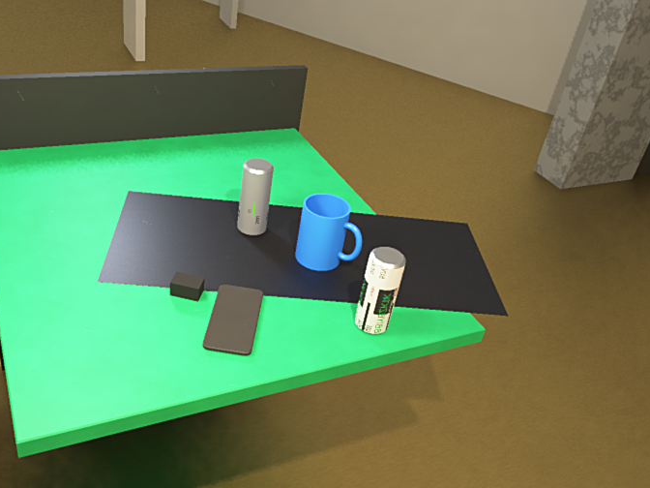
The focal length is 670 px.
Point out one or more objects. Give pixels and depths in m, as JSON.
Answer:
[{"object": "mug", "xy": [325, 232], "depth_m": 1.114}, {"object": "block", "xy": [187, 287], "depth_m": 1.027}, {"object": "phone", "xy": [233, 320], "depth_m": 1.005}, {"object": "can", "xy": [379, 289], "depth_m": 0.991}]

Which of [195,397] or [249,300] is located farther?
[249,300]

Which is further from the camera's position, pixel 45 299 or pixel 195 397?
pixel 45 299

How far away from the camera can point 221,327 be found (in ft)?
3.244

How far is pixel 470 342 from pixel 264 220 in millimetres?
411

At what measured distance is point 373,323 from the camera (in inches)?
40.44

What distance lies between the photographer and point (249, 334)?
986 millimetres

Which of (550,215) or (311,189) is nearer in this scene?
(311,189)

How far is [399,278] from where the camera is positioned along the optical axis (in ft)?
3.254

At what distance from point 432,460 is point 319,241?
2.524 feet

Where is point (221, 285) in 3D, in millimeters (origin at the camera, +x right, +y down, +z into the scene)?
(-168, 67, 1083)

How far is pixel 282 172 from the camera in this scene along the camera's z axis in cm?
142.6

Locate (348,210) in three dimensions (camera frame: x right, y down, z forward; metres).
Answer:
(0.040, -0.056, 1.129)

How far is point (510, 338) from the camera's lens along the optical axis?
80.73 inches

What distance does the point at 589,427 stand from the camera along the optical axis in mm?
1798

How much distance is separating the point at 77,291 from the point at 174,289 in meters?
0.147

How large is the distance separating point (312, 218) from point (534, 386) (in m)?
1.081

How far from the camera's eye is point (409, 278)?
1181mm
